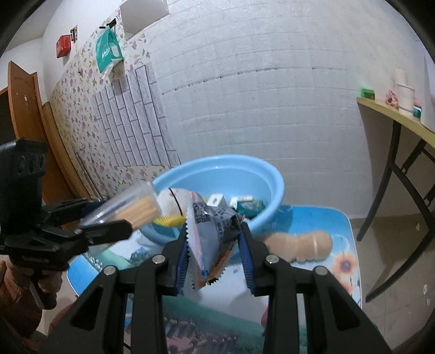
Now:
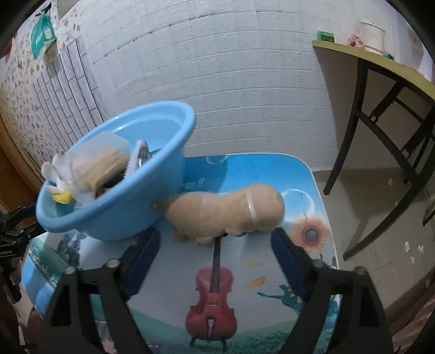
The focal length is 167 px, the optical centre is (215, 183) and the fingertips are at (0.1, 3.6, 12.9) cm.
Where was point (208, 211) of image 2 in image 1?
[290, 245]
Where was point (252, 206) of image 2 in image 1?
[316, 243]
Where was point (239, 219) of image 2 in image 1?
[307, 251]
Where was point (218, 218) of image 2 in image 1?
[295, 249]
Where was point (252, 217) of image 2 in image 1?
[314, 251]
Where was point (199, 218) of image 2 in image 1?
[285, 248]
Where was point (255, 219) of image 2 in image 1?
[316, 253]
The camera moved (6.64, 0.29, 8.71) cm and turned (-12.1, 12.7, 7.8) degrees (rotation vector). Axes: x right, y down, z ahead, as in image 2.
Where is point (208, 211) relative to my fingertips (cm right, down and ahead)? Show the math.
Same point in image 1: (290, 245)
Lens distortion: too large to triangulate
Estimated depth ≈ 14.2 cm
Right of the camera = (x - centre x) · depth / focal length = (208 - 215) · 14.2 / 167 = -0.6 cm
Down from the camera = (y - centre y) · depth / focal length = (211 - 183) · 14.2 / 167 = 2.4 cm
Offset = (right, down, depth) - fingertips = (-0.6, 2.4, 14.2) - (0.1, 3.6, 12.9) = (-0.7, -1.2, 1.3) cm
Between the fingers? no
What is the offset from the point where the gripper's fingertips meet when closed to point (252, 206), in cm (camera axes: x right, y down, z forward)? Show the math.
Same point in image 1: (316, 243)
Lens distortion: too large to triangulate
Estimated depth ≈ 13.6 cm
Right of the camera = (x - centre x) · depth / focal length = (252 - 215) · 13.6 / 167 = 3.0 cm
Down from the camera = (y - centre y) · depth / focal length = (206 - 183) · 13.6 / 167 = 1.9 cm
Offset = (right, down, depth) - fingertips = (3.0, 1.9, 13.6) - (0.1, 3.6, 12.9) = (2.9, -1.7, 0.7) cm
Between the fingers? maybe
